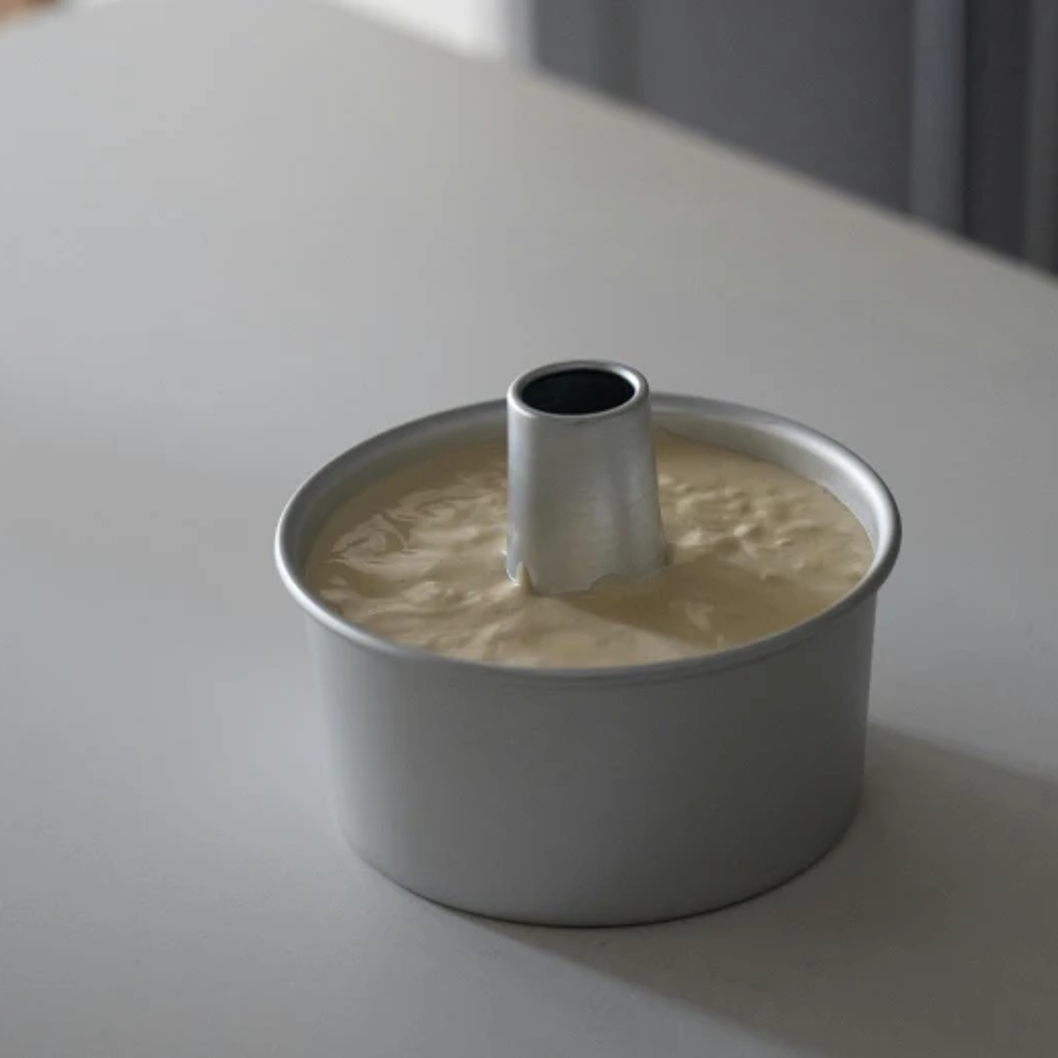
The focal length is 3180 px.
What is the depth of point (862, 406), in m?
1.127
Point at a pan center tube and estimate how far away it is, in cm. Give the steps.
Position in the image: (580, 479)
Endpoints: (580, 361), (582, 590)
Span in pixels = √((582 − 580)² + (590 − 361)²) = 229 px
Actual span ≈ 6.4 cm
Distance from the camera = focal length × actual span / span in pixels = 3180 × 6.4 / 229 = 88.9 cm
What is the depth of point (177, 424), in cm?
116.1
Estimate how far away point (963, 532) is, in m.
1.040
